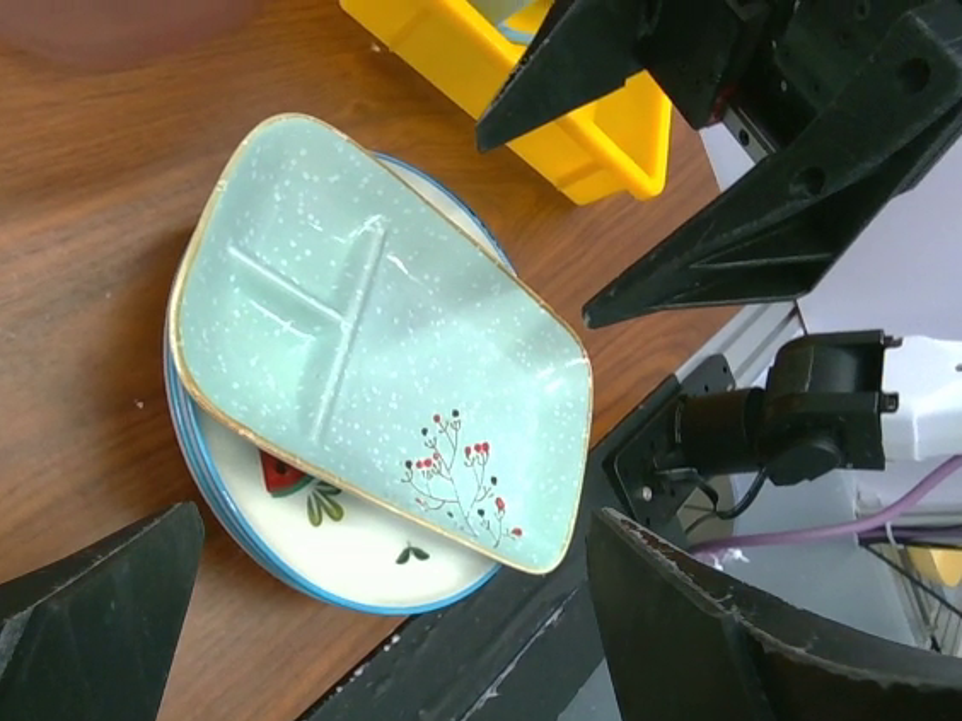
From the viewpoint of the camera, is the plate located at [345, 328] to the right or left of the yellow tray located at [604, 149]?
A) right
B) left
B) left

i need to know: does the yellow tray located at [604, 149] go farther from the camera or closer to the camera when it's moved to the plate located at [345, 328]?
A) farther
B) closer
B) closer

The yellow tray located at [604, 149] remains still. In the picture, must the plate located at [345, 328] travel down or up to get to it?
A) up
B) down
A) up

